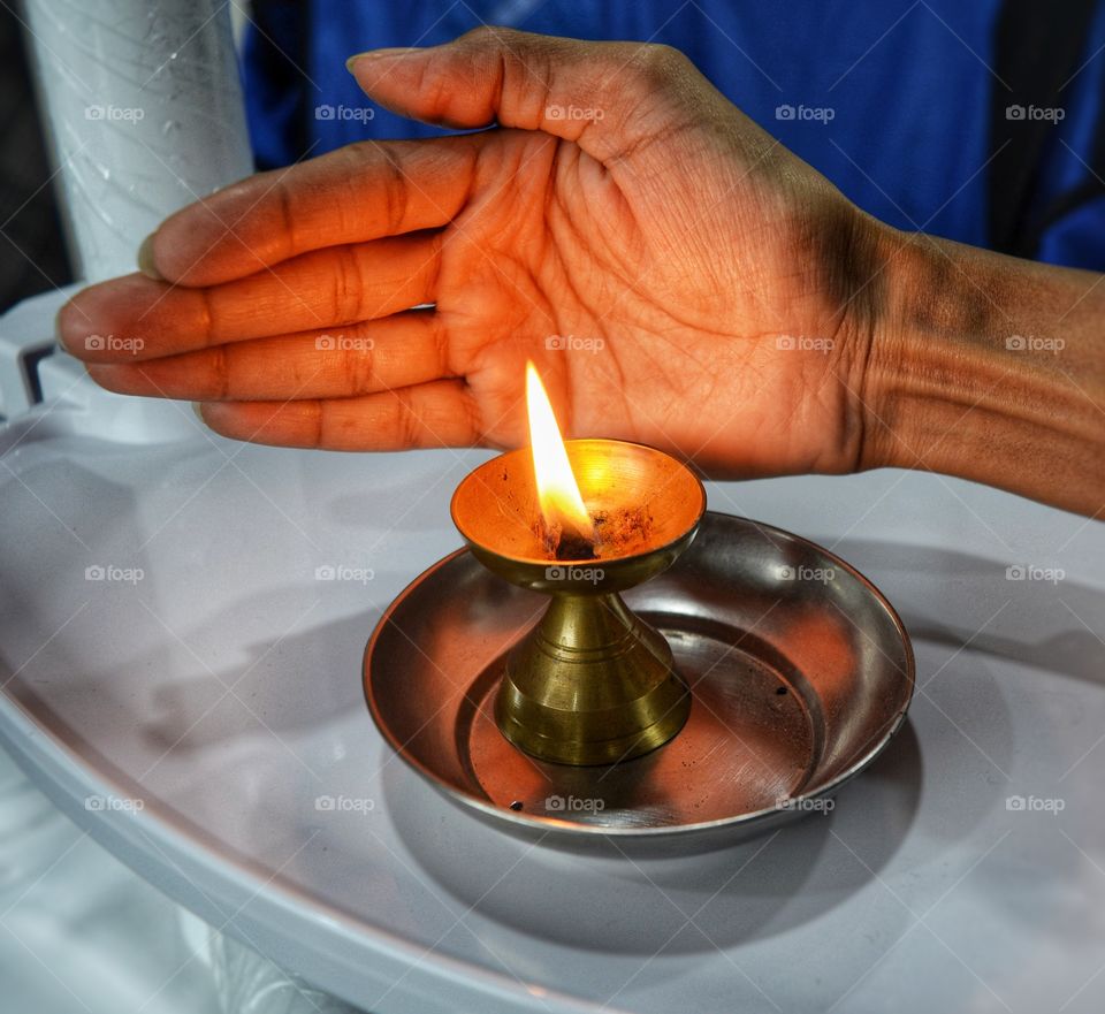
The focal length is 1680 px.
Could you tell me how far apart the lamp base seen at <592, 685> and the metal plate seen at <732, 650> really are?
[A] 1.0 in [B] 3.3 in [C] 6.1 in [D] 1.8 in

[D] 1.8 in

Could you tell me how far apart the spot at pixel <237, 287> and the spot at pixel <926, 775> really are?
[A] 13.9 in [B] 4.0 in [C] 7.4 in [D] 2.1 in

[C] 7.4 in

Could you tell me how far apart the spot at pixel <305, 416> and the spot at pixel <584, 706> really are?
[A] 4.7 in [B] 3.4 in

[A] 4.7 in

